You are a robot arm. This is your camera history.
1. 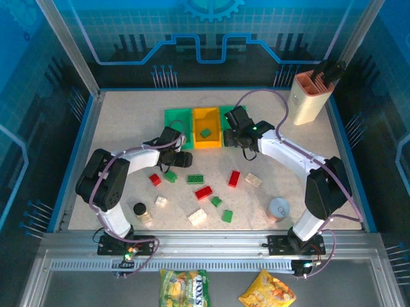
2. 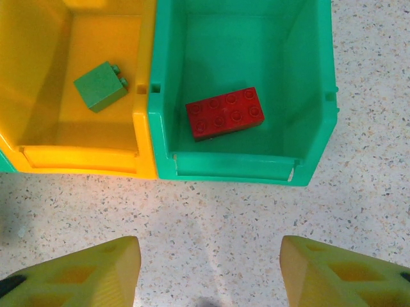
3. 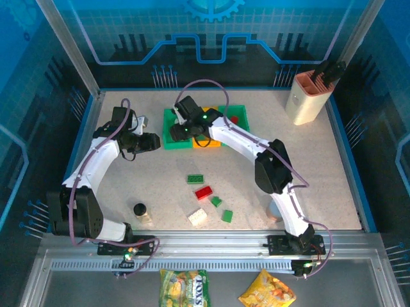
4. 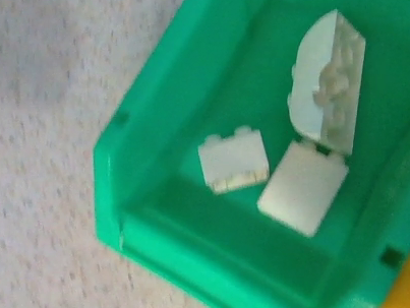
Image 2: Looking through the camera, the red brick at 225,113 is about 22 cm away.
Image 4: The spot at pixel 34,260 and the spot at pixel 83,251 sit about 3 cm from each other.
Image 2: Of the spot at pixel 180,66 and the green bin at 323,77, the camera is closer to the green bin at 323,77.
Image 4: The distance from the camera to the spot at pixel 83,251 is 23 cm.
